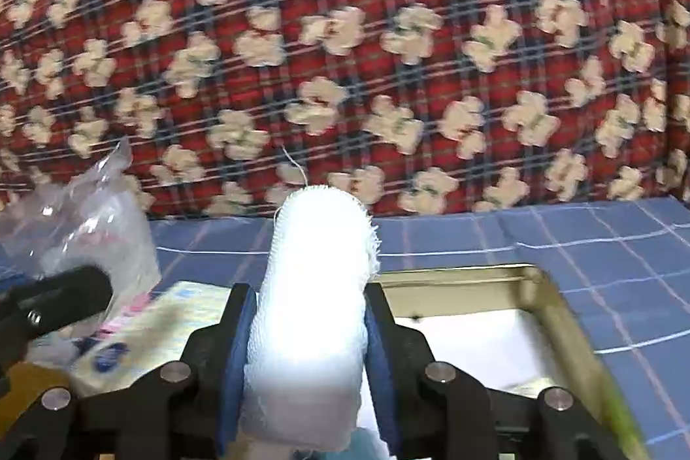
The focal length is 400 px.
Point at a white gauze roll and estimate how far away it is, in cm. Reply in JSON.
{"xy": [307, 341], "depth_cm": 9.3}
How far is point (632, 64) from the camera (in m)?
0.393
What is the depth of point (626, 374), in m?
0.191
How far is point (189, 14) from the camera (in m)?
0.456
